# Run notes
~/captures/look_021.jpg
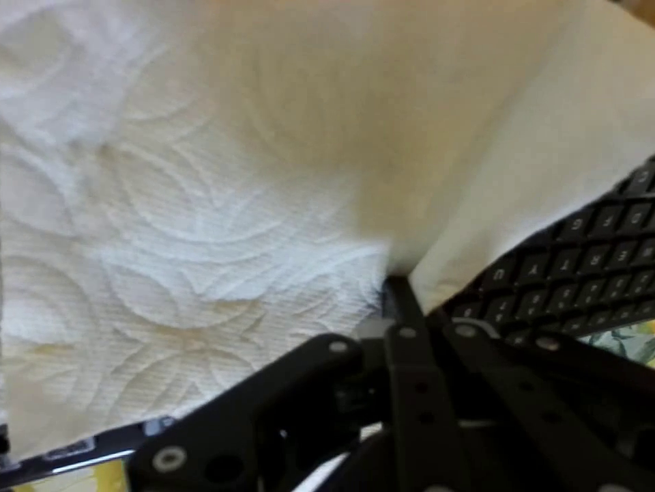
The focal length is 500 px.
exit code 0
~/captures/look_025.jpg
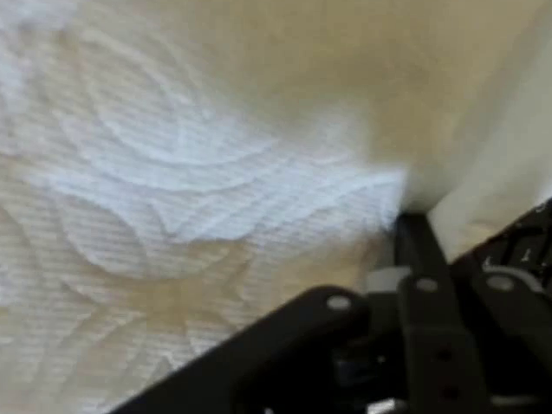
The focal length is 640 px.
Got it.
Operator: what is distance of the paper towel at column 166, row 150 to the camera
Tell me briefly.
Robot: Around 143 mm.
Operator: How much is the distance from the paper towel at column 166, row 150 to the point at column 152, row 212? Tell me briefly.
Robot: Around 17 mm.
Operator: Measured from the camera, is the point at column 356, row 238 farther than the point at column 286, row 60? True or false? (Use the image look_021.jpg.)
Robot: true
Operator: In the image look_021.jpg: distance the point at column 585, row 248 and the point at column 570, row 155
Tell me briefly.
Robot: Around 90 mm, point to point.
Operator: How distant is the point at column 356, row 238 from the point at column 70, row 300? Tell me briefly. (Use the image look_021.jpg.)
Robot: Close to 87 mm.
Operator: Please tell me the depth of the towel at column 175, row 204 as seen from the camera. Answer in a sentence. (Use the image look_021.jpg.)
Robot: I'd estimate 137 mm.
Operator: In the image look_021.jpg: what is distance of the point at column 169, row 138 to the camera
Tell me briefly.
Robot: Approximately 128 mm.
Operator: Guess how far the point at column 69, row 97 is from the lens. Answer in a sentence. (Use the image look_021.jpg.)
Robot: I'd say 115 mm.
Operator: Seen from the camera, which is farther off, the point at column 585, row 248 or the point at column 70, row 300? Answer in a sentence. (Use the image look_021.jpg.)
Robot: That's the point at column 585, row 248.
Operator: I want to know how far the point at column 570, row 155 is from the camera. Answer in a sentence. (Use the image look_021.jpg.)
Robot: The point at column 570, row 155 sits about 158 mm away.
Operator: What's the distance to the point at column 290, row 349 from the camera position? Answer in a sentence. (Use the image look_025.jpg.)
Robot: It's 107 mm away.
